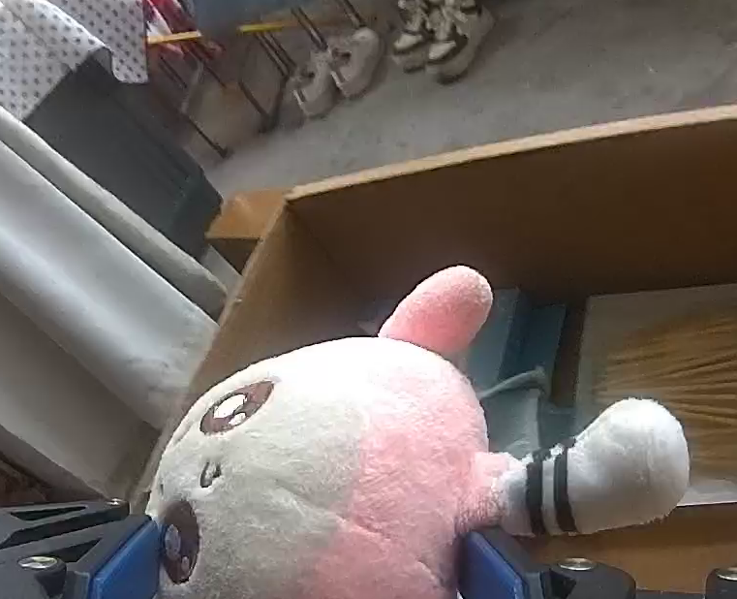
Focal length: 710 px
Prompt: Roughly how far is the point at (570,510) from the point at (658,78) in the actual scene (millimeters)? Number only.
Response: 1268

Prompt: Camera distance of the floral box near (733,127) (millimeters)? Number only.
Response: Not visible.

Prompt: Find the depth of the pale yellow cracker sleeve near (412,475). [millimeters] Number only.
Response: Not in view.

